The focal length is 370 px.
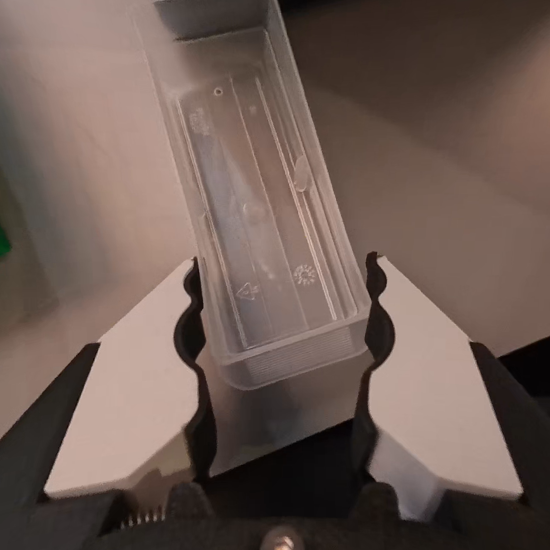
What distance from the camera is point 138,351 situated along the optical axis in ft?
0.287

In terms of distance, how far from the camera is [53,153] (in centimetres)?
18.5

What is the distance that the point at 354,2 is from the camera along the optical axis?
0.195 meters

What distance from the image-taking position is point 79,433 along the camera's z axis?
6.8 centimetres

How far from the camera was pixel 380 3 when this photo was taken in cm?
19.4

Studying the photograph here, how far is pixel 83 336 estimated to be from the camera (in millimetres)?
165

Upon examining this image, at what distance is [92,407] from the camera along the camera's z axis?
7.3 centimetres

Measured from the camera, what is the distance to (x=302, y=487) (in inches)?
5.89

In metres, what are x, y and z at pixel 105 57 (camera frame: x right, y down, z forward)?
(-0.085, -0.108, 0.195)

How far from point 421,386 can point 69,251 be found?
6.47 inches

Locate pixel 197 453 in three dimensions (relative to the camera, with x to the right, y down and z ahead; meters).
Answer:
(-0.015, 0.036, 0.071)

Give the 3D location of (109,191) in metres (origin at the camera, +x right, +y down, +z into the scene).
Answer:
(-0.078, -0.038, 0.180)

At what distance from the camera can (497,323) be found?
158 mm
